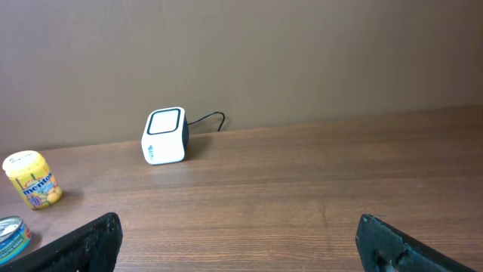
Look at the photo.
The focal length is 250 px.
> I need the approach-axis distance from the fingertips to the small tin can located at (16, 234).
186 mm.
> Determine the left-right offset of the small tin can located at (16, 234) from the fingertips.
324 mm to the left.
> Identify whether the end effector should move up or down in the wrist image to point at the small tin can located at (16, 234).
Down.
